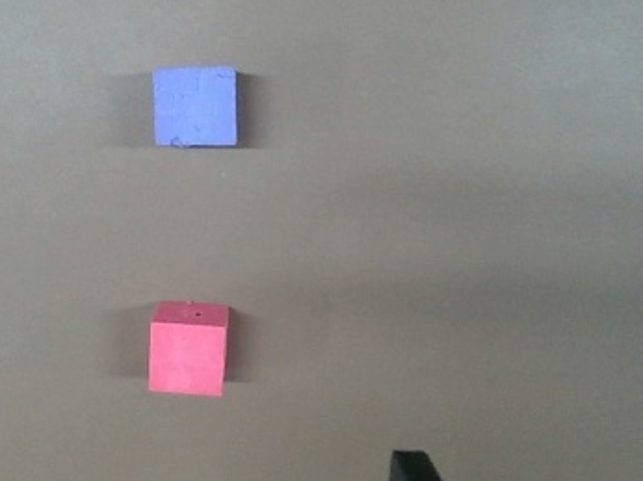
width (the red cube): 63 millimetres
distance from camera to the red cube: 578 millimetres
